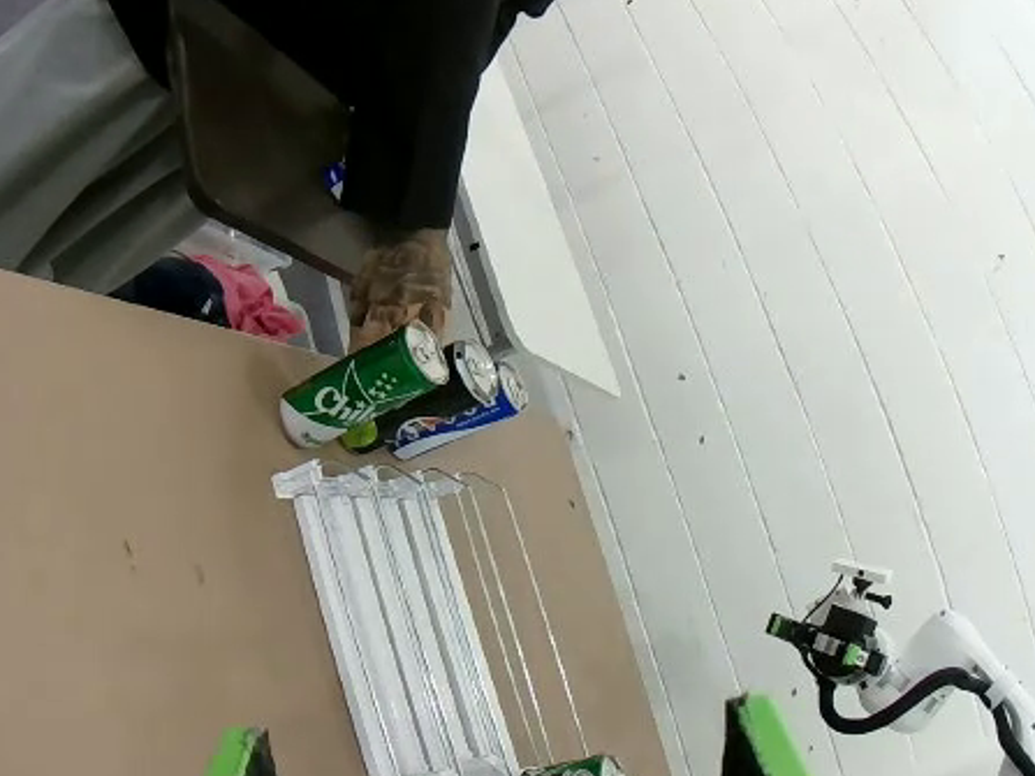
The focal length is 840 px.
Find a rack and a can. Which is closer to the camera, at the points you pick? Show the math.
Rack: pixel (417, 552), depth ≈ 73.2 cm
Can: pixel (401, 367), depth ≈ 58.3 cm
Depths: 58.3 < 73.2
Answer: can
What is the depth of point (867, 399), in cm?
198.0
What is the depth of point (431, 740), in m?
0.65
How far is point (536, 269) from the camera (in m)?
1.49
